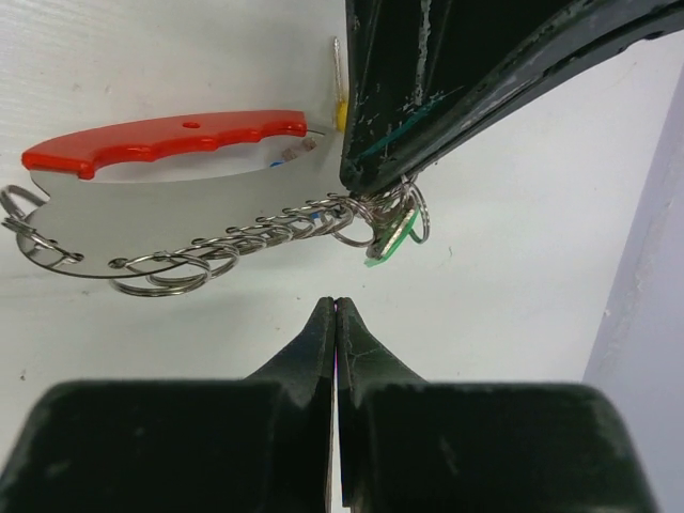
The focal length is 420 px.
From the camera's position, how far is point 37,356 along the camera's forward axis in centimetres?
16.6

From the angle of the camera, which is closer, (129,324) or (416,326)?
(129,324)

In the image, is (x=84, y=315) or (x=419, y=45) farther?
(x=84, y=315)

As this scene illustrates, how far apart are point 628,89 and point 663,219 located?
21.1 cm

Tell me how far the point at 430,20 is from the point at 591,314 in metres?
0.568

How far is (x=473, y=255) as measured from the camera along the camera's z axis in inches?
13.40

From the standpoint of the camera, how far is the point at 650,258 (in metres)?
0.560

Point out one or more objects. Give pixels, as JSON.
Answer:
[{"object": "keyring", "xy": [218, 253]}]

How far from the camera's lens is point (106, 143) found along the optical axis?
13.7 cm

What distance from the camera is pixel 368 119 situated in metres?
0.117

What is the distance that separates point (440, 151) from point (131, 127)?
0.116m

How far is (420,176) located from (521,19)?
19.3cm

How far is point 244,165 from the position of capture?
197mm

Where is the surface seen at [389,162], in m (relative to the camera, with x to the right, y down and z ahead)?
(0.013, -0.026, 0.116)

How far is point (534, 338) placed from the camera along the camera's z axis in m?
0.459

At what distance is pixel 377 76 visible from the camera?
0.363 ft

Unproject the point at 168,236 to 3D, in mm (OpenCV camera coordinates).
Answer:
(-46, -6, 110)

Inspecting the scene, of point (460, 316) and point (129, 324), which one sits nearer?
point (129, 324)
